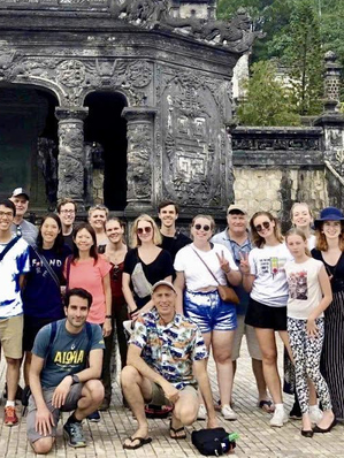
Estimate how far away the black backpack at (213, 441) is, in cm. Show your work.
Endpoints: (192, 443), (235, 440)
Real size ≈ 32.8 cm
Size in the image = √((235 - 192)² + (443 - 440)²) = 43 px
Focal length ≈ 630 px
Depth = focal length × real size / size in the image = 630 × 32.8 / 43 = 480.6 cm
